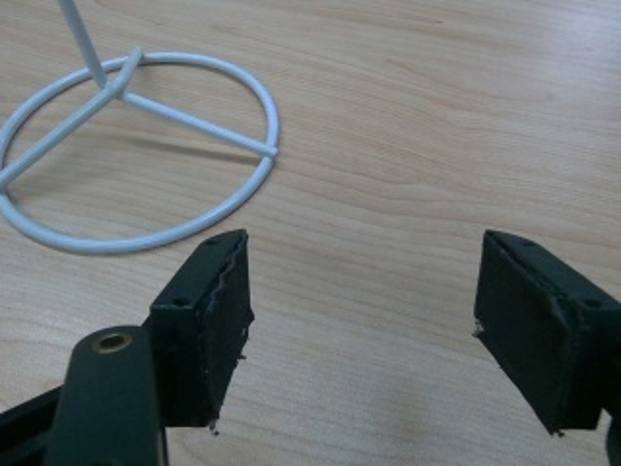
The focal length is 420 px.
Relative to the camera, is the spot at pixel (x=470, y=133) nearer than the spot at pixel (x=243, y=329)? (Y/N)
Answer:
N.
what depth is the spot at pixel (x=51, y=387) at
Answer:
Roughly 14.2 centimeters.
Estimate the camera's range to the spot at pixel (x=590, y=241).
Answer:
Roughly 17.5 centimeters.
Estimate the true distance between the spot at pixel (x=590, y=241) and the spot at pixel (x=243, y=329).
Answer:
Roughly 15.8 centimeters.
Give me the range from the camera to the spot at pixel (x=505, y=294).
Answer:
Roughly 8.7 centimeters.
